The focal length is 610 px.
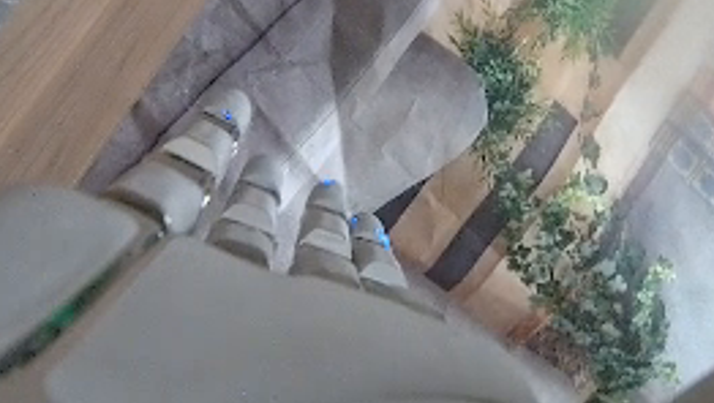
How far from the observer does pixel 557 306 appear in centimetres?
54.9

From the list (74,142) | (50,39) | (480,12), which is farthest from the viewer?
(480,12)

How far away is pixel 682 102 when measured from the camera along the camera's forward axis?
55.2cm

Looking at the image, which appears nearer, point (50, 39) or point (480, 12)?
point (50, 39)

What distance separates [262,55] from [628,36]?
13.32 inches

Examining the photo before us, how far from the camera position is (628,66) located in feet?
1.794

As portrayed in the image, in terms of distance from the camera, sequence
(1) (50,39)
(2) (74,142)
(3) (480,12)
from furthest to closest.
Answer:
(3) (480,12)
(2) (74,142)
(1) (50,39)

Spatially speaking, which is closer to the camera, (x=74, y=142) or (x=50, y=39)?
(x=50, y=39)

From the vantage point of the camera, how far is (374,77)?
0.540 metres

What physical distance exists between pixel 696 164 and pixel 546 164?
15.3 cm

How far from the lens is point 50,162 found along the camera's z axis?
1.387ft

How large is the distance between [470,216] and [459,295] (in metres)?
0.070

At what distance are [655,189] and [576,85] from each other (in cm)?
11.6

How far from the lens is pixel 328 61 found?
55.0cm

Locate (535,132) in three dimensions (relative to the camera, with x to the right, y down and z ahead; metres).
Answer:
(0.159, -0.058, 0.529)

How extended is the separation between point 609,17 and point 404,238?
0.883 feet

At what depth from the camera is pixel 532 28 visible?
529mm

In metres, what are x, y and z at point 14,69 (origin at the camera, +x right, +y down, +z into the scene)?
(-0.167, -0.061, 0.305)

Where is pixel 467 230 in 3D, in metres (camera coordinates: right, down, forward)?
(0.101, 0.022, 0.550)

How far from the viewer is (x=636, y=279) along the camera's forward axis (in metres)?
0.544

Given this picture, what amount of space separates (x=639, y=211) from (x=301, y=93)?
32.3 centimetres

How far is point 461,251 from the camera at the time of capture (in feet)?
1.824
